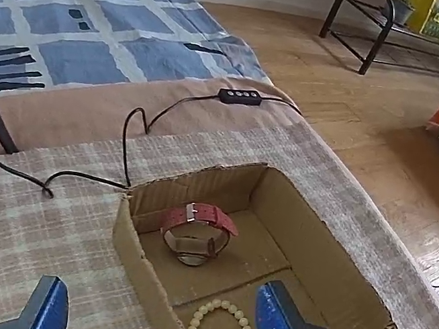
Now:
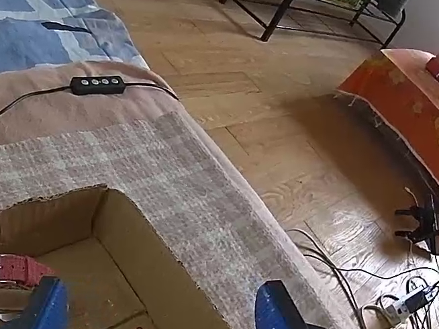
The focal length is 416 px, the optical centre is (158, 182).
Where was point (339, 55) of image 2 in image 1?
[431, 89]
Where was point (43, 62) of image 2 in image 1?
[191, 76]
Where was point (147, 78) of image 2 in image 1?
[276, 95]
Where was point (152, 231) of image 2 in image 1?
[303, 200]
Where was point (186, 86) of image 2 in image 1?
hidden
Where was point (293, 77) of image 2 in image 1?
[389, 109]
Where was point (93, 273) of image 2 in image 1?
[250, 235]
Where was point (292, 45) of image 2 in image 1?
[387, 79]
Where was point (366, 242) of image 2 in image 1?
out of view
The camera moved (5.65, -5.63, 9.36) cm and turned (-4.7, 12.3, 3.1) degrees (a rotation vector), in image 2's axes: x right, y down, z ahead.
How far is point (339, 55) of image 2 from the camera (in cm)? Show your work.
In image 1: (431, 89)
Lens distortion: too large to triangulate
Estimated depth ~ 198.9 cm
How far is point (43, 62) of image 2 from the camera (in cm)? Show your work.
In image 1: (191, 76)
Lens distortion: too large to triangulate
Estimated depth ~ 51.0 cm
